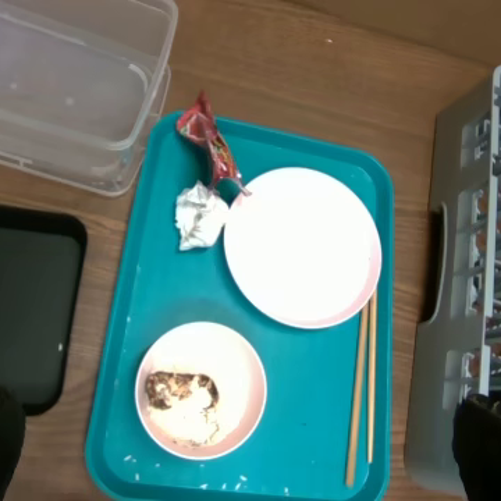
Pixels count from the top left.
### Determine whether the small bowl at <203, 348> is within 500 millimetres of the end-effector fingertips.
yes

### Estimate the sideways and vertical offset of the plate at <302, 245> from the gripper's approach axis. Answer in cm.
Aligning the claw with the plate at <302, 245> in the end effector's frame takes 7.1 centimetres to the right and 15.1 centimetres down.

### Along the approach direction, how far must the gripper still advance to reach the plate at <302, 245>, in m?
0.402 metres forward.

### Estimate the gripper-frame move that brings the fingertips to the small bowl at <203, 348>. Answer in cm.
Shift 3.7 centimetres to the left, 21.4 centimetres down and 29.4 centimetres forward.

